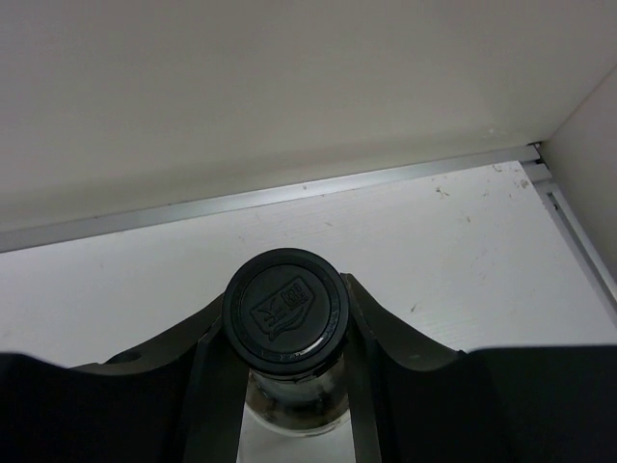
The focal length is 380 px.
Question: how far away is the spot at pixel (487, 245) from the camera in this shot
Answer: about 15.5 inches

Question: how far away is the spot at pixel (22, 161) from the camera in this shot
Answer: about 12.0 inches

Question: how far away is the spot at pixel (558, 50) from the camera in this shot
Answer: about 13.1 inches

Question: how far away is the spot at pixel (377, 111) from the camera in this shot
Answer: about 13.9 inches

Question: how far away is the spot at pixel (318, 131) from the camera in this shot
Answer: about 14.2 inches

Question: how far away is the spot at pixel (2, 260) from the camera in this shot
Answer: about 14.1 inches

